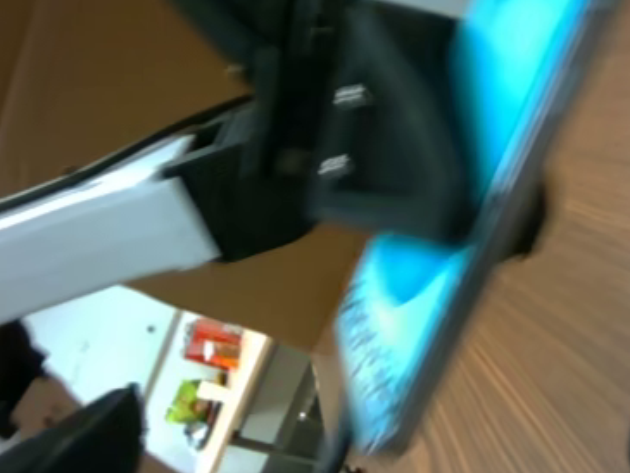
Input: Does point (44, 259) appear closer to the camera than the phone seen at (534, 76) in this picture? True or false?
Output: False
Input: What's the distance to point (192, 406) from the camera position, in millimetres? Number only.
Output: 2324
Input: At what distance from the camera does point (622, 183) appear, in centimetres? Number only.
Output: 36.5
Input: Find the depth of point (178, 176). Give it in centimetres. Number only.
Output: 26.4
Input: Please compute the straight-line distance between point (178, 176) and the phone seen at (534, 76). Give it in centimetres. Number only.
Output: 19.5
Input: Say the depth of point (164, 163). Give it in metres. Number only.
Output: 0.268
